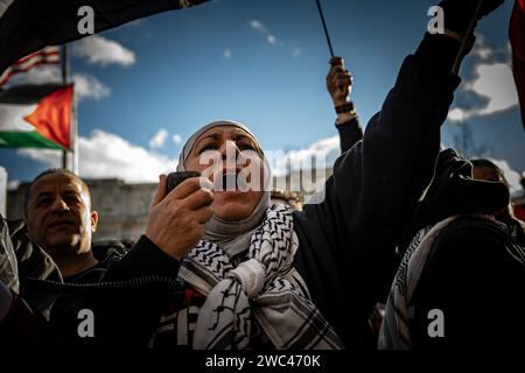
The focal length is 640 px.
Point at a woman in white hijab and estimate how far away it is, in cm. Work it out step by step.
Location: (316, 241)
Edges: (195, 346), (463, 53)
Size in pixels = sqrt((463 - 195)^2 + (346 - 53)^2) = 397 px
True size ≈ 82.0 cm
Depth = focal length * true size / size in pixels = 640 * 82.0 / 397 = 132.2 cm
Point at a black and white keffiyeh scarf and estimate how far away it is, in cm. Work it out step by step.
Location: (256, 293)
Edges: (193, 248), (342, 347)
Size in pixels = sqrt((342 - 193)^2 + (347 - 248)^2) = 179 px
True size ≈ 35.6 cm
Depth = focal length * true size / size in pixels = 640 * 35.6 / 179 = 127.3 cm
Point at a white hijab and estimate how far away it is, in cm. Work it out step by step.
Location: (217, 224)
Edges: (208, 124), (240, 251)
Size in pixels = sqrt((240 - 208)^2 + (251 - 124)^2) = 131 px
True size ≈ 29.7 cm
Depth = focal length * true size / size in pixels = 640 * 29.7 / 131 = 145.1 cm
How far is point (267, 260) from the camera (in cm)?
132.2
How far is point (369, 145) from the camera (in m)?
1.332
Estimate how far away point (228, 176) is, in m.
1.423
